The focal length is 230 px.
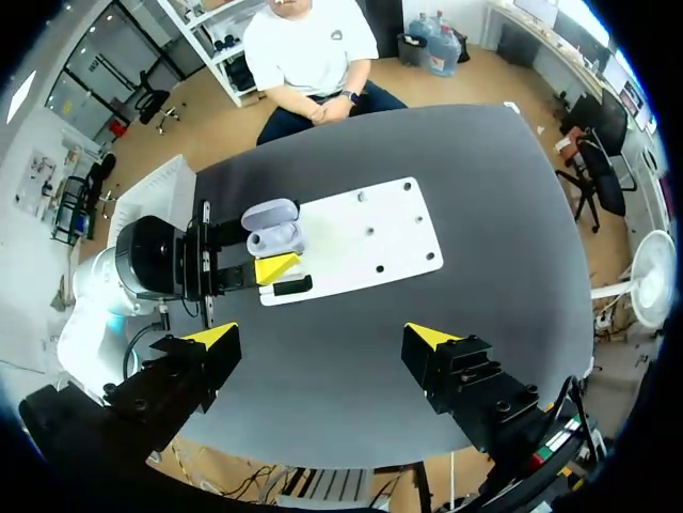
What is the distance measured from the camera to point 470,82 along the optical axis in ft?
4.095

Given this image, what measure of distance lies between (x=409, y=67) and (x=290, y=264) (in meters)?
2.150

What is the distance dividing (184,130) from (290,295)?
2.511 m

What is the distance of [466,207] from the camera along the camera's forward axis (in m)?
0.331

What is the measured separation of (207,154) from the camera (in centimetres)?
161.1

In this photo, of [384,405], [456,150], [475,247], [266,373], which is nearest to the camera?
[384,405]

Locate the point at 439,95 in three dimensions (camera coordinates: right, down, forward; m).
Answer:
(0.838, -1.170, 1.278)

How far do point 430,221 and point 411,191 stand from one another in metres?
0.060

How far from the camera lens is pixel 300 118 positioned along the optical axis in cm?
79.3

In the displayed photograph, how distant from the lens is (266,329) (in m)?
0.355

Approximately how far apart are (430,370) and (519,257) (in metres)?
0.360

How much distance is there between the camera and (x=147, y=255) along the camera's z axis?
142 mm

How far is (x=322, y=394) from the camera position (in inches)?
12.20

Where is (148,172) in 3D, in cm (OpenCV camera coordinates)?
(-200.8, -85.4, 181.8)

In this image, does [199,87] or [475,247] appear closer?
[475,247]

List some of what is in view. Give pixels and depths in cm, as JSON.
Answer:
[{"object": "board", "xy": [374, 241], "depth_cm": 34.6}, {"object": "case", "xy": [272, 227], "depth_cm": 18.6}]

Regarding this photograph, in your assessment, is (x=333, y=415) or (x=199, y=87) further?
(x=199, y=87)

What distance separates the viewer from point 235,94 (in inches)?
60.99
